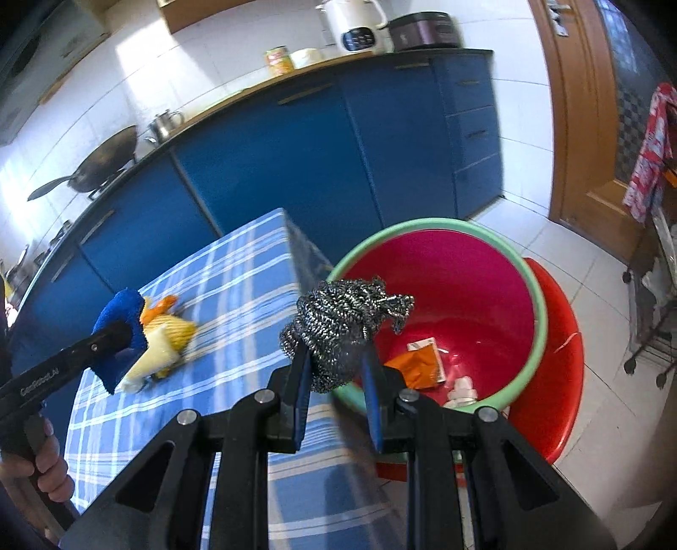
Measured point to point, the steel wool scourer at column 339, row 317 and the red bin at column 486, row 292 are twenty-eight centimetres apart.
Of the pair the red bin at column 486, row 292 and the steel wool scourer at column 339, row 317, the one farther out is the red bin.
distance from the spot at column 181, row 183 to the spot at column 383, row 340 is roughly fifty-nine centimetres
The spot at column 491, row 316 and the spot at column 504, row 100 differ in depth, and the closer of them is the spot at column 491, row 316.
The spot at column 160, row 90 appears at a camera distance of sixty-six centimetres.
